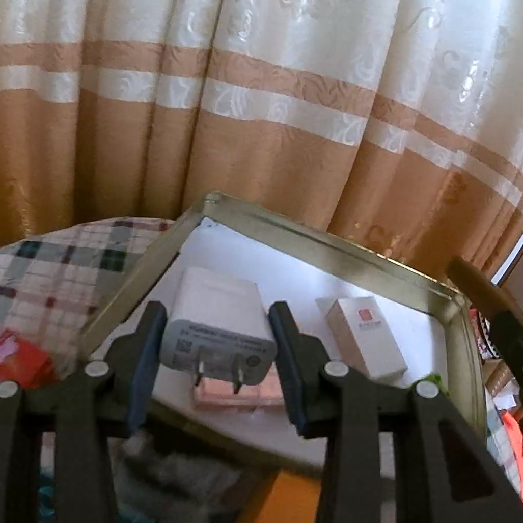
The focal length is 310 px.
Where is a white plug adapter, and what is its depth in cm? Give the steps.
Location: (218, 334)
Edges: (169, 316), (276, 346)
Apparent size = √((276 - 169)² + (346 - 316)²) = 111 px
Physical size ≈ 3.7 cm
Depth = focal length · physical size / apparent size = 310 · 3.7 / 111 = 10.3 cm
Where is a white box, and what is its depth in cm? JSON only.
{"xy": [362, 334], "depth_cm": 21.1}
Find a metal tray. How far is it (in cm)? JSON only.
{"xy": [337, 256], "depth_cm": 28.2}
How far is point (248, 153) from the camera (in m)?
0.340
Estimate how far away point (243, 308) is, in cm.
11.1
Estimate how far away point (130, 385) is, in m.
0.074
